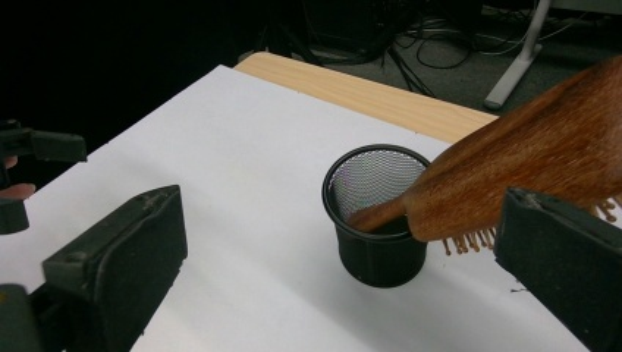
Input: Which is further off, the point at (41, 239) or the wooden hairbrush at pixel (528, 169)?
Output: The point at (41, 239)
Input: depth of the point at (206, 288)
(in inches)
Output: 12.5 in
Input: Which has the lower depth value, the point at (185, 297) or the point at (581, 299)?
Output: The point at (581, 299)
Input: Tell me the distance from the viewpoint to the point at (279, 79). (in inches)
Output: 22.8 in
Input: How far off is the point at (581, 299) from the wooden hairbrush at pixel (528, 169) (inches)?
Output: 3.3 in
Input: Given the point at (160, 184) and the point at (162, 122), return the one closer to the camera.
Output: The point at (160, 184)
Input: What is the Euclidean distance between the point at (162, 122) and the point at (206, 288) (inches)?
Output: 12.3 in
